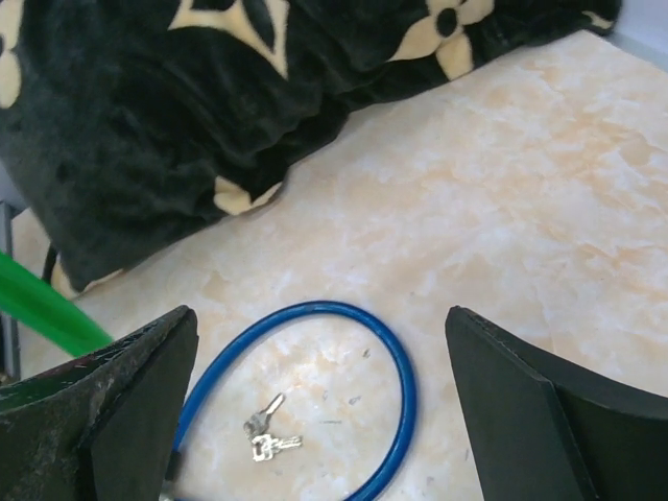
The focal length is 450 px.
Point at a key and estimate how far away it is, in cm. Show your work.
Pixel: (255, 427)
Edges: (247, 436), (284, 398)
Apparent size = √((284 − 247)² + (436 − 398)²) = 53 px
Physical size ≈ 4.3 cm
Distance from the camera = focal length × physical size ÷ apparent size = 450 × 4.3 ÷ 53 = 36.5 cm
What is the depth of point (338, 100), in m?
0.481
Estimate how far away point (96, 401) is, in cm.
8.4
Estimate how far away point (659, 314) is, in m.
0.312
